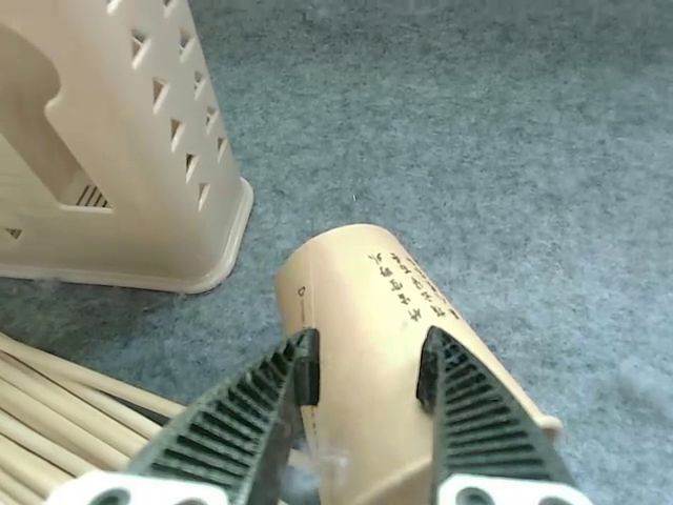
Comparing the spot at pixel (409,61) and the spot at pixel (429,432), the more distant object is the spot at pixel (409,61).
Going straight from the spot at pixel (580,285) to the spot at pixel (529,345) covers 4.0 centimeters.
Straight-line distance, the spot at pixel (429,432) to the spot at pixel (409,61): 26.7 centimeters.
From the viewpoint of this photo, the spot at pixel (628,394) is 18.4 centimeters away.
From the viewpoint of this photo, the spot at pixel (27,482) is 16.7 centimeters away.
